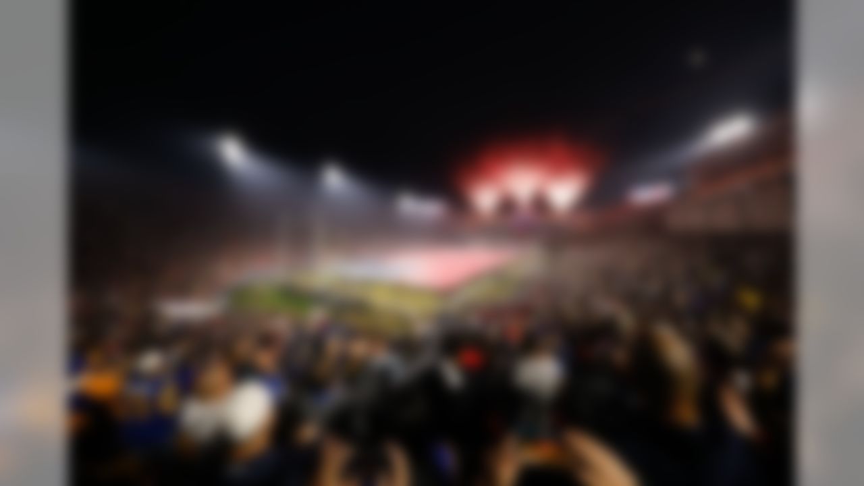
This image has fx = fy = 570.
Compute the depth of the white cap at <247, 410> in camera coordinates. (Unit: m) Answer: 2.11m
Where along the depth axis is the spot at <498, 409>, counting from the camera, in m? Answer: 2.14m
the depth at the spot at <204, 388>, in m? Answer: 2.10m
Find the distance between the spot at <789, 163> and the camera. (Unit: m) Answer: 2.12m
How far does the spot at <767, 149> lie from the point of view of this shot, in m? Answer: 2.12m
